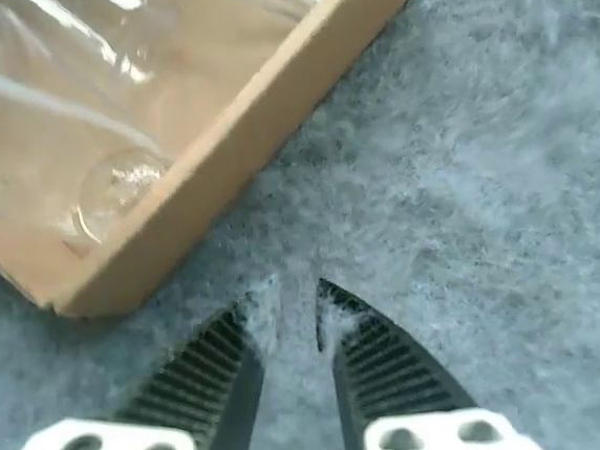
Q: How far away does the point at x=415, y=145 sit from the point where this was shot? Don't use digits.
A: Six inches.
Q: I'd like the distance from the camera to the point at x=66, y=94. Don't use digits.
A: Seven inches.
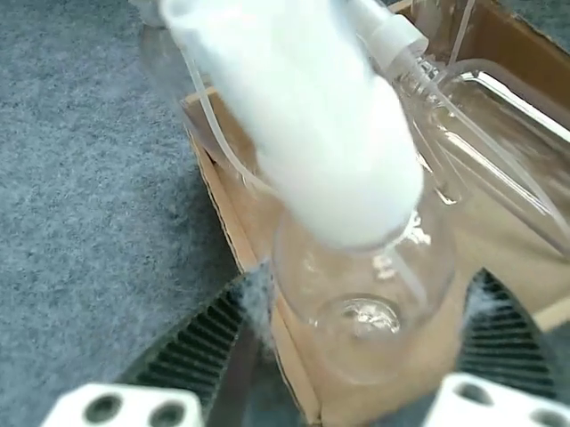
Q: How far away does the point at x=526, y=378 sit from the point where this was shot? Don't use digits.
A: Three inches.
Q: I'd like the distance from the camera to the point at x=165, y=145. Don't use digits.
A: Nine inches.
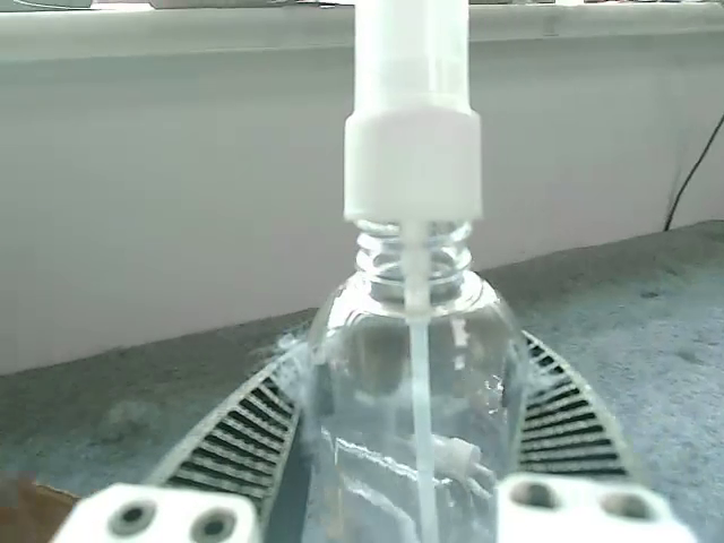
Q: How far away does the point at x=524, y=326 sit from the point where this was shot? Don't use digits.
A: Eighteen inches.
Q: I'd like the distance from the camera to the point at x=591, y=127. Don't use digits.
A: Twenty-two inches.
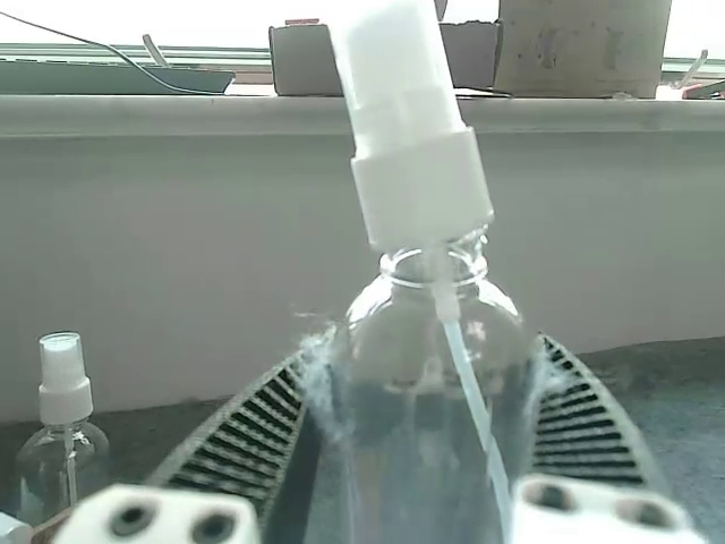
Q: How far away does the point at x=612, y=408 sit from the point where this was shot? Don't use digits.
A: Four inches.
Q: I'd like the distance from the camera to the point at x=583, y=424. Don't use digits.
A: Three inches.
